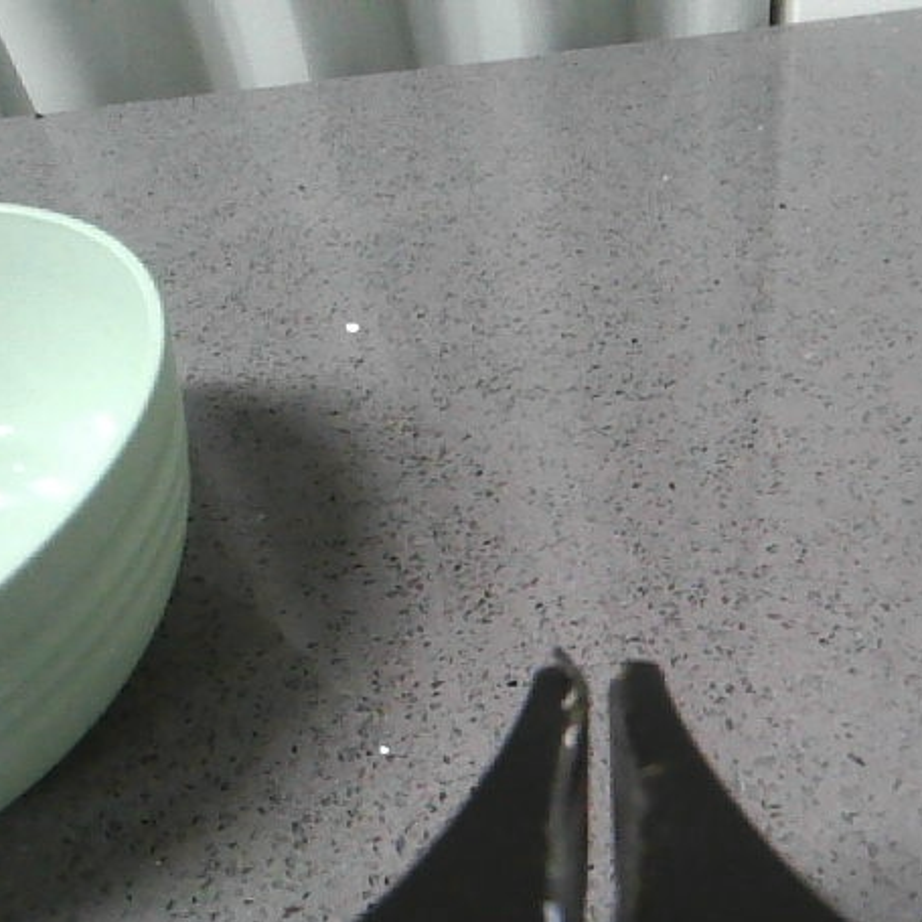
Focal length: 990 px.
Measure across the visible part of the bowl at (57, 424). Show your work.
Physical span ≈ 14.0 cm
Edges: (58, 215), (58, 760)
Apparent span = 760 - 215 = 545 px
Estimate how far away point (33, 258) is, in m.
0.28
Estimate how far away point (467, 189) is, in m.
0.46
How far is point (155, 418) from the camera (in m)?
0.21
